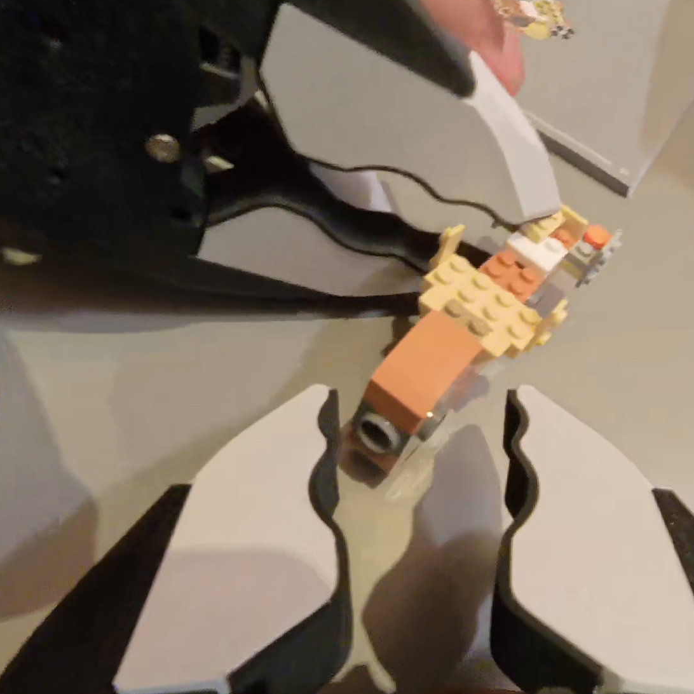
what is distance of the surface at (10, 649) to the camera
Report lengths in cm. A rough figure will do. 13 centimeters
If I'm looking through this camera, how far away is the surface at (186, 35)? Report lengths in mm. 102 millimeters
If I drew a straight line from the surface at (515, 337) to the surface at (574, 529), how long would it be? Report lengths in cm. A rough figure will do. 6 centimeters
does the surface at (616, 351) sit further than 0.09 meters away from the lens Yes
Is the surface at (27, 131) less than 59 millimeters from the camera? No
